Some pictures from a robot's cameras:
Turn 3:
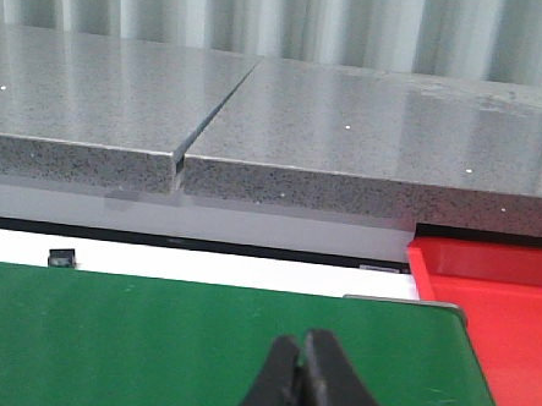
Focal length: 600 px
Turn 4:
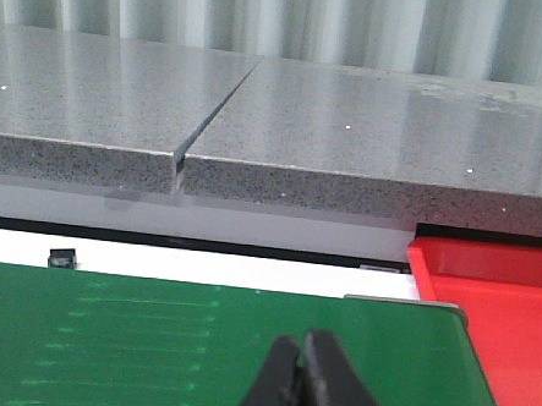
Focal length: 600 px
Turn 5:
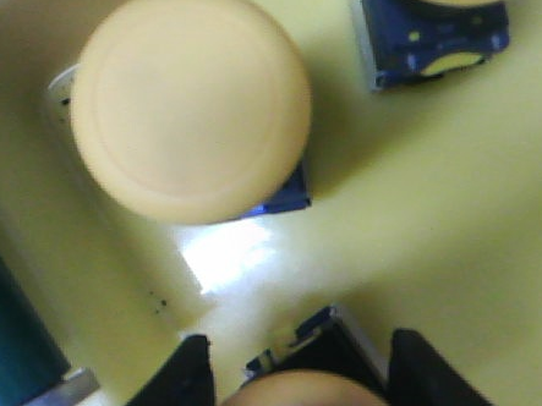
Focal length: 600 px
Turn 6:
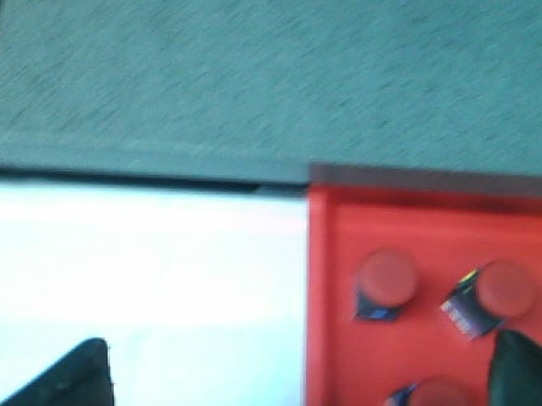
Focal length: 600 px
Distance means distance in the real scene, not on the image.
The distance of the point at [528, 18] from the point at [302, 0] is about 0.159 meters.
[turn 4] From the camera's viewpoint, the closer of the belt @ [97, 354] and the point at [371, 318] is the belt @ [97, 354].
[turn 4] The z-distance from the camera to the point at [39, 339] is 0.319 meters.
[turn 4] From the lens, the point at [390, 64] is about 1.018 meters away.
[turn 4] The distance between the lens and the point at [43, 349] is 0.312 meters.
